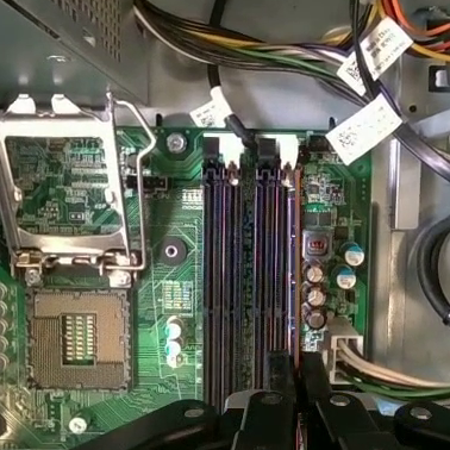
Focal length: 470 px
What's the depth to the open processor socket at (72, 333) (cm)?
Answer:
19.1 cm
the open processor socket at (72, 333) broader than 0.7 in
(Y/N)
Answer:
Y
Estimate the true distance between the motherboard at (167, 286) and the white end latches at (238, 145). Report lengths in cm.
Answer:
6.5 cm
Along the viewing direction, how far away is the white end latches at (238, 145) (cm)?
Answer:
17.2 cm
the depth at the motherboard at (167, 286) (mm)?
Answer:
192 mm
